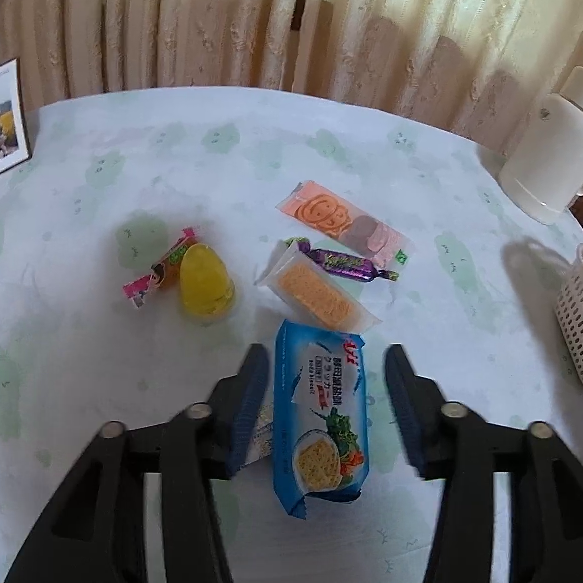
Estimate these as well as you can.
**The white thermos jug and the orange packet at x=319, y=207: which is further from the camera? Reply in plain English.**
Of the white thermos jug and the orange packet at x=319, y=207, the one with the larger depth is the white thermos jug.

**Could you tell me how long the orange packet at x=319, y=207 is in the real world (m)? Reply in plain English.**
Tip to tip, the orange packet at x=319, y=207 measures about 0.117 m.

